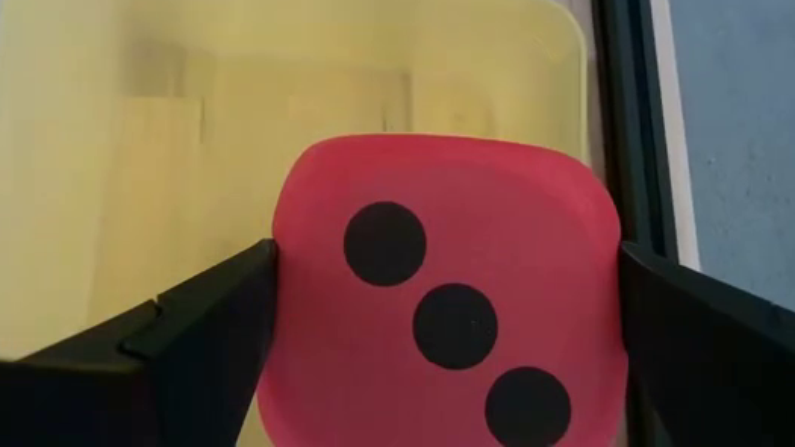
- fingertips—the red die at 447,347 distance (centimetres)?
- 1.9 centimetres
